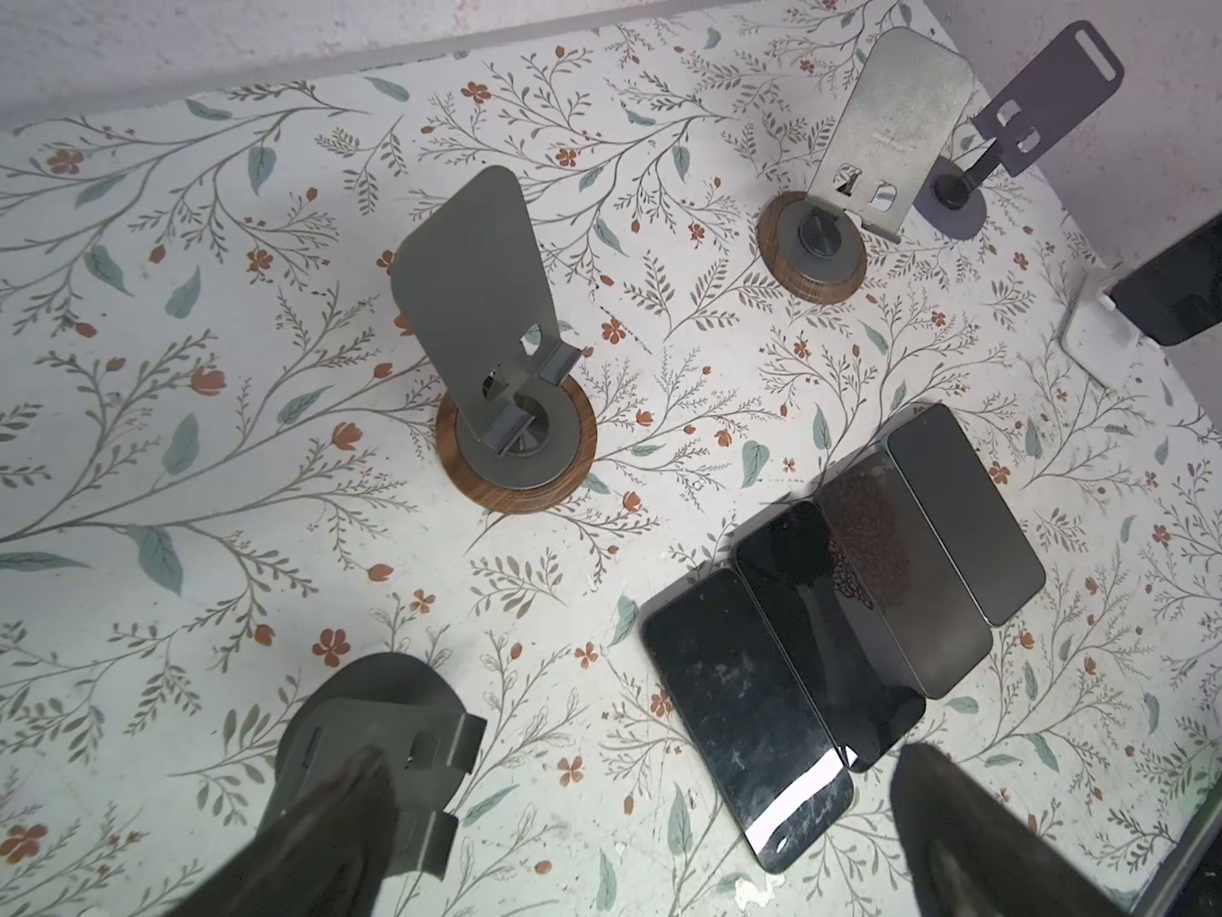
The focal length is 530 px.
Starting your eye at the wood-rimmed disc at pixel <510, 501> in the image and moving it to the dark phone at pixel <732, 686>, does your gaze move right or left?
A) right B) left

A

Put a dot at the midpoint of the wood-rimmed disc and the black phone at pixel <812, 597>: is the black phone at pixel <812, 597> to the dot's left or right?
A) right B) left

A

